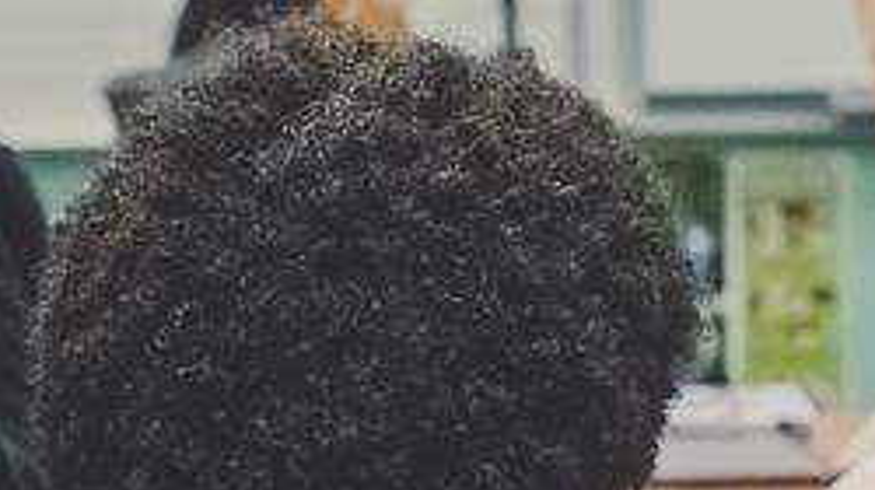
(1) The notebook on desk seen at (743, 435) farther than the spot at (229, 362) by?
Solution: 1.96 meters.
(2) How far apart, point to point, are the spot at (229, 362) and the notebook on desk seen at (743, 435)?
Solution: 1.96 meters.
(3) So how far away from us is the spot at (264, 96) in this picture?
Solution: 2.37 meters.
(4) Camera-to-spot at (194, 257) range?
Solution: 2.33 meters.
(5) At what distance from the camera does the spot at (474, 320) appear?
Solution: 2.34 meters.
